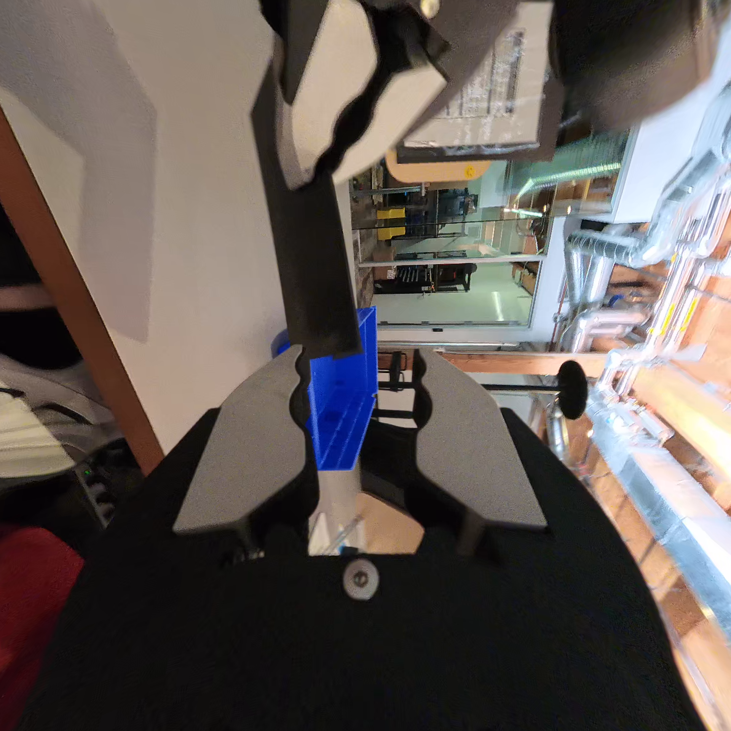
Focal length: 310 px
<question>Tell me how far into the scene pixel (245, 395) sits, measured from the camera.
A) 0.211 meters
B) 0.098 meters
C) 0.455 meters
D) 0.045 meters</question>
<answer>B</answer>
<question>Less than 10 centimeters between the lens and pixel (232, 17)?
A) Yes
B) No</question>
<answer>B</answer>
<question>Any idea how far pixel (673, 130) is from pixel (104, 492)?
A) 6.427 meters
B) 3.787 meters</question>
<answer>B</answer>
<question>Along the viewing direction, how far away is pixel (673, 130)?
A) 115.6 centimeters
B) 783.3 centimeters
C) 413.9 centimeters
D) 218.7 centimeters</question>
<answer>D</answer>
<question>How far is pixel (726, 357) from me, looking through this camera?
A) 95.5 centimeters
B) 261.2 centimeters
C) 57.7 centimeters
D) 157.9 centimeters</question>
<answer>B</answer>
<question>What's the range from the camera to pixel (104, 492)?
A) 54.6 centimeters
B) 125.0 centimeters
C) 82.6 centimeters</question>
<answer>C</answer>
